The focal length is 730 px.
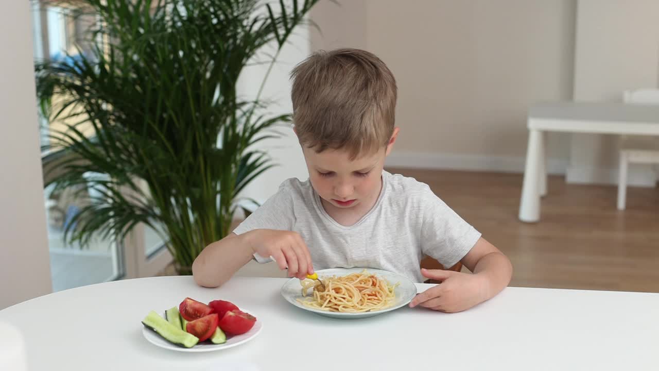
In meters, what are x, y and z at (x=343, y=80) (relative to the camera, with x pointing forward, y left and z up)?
(1.31, -0.02, 0.19)

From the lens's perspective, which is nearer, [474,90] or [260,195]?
[260,195]

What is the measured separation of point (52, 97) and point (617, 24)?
380 centimetres

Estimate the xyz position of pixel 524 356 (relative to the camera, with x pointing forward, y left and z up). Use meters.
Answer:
(1.04, -0.28, -0.24)

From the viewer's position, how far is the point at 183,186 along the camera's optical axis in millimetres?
2428

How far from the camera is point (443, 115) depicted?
18.8ft

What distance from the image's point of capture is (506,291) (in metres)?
1.28

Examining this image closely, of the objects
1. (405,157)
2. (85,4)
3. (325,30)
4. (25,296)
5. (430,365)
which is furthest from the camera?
(405,157)

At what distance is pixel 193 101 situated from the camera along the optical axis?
2.37m

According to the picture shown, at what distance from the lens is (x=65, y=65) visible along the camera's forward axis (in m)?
2.25

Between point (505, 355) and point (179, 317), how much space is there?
49cm

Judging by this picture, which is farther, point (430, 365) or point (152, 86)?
point (152, 86)

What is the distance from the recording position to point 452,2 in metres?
5.47

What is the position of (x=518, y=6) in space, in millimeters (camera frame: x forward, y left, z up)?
(5332, -1377, 1302)

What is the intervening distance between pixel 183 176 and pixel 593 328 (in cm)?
159

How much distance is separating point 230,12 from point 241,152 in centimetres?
50

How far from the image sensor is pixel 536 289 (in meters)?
1.30

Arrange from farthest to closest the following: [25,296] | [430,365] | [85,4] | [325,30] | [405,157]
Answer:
[405,157] → [325,30] → [85,4] → [25,296] → [430,365]

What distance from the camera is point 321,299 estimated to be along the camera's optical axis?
119cm

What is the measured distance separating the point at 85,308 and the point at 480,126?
4.74m

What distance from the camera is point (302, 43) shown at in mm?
3693

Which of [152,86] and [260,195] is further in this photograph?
[260,195]

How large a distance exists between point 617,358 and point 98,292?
864 millimetres
